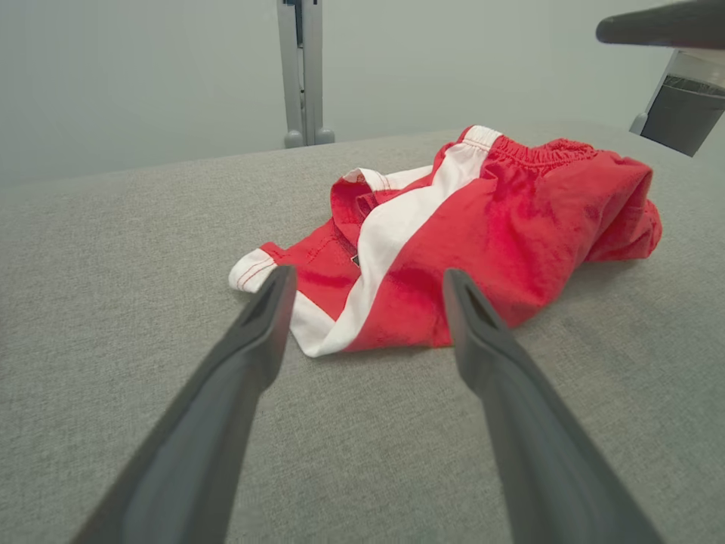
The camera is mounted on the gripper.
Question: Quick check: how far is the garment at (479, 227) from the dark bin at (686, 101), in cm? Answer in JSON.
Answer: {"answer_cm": 126}

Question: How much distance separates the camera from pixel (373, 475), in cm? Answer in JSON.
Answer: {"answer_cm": 17}

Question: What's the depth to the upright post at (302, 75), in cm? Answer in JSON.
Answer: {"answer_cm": 70}

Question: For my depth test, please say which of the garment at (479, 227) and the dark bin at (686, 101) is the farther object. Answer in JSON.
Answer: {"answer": "dark bin"}

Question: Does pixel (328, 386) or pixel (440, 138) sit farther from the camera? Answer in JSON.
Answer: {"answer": "pixel (440, 138)"}

